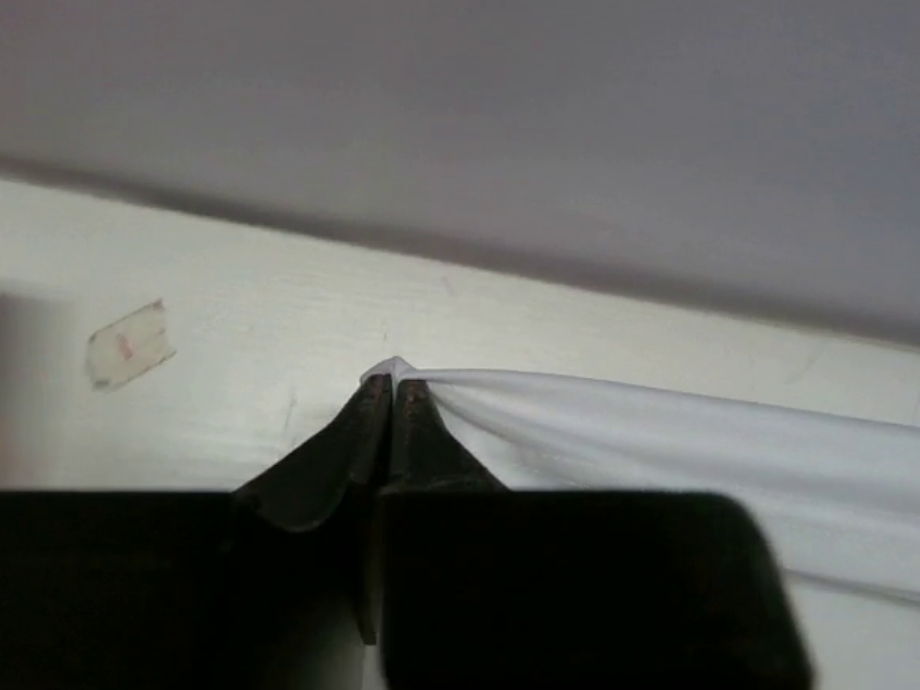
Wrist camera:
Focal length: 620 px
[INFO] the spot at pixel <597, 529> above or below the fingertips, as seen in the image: Below.
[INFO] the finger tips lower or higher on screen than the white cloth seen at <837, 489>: Higher.
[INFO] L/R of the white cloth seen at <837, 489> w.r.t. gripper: Right.
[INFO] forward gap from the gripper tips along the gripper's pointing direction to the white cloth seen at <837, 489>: 1.5 cm.
